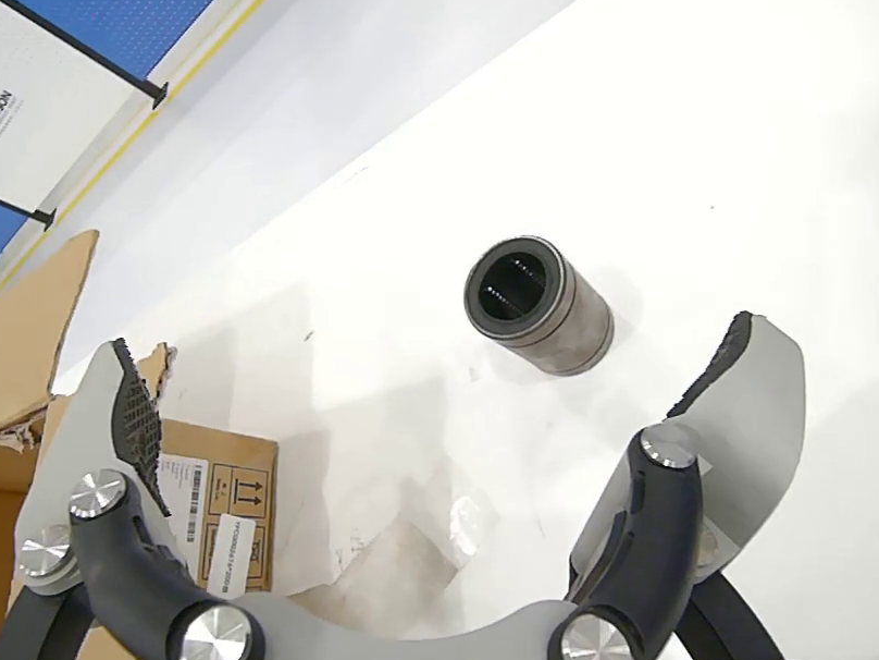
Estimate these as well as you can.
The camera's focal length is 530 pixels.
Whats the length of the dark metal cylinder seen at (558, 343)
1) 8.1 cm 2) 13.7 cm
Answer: 1
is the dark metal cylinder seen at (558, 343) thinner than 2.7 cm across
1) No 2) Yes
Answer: 1
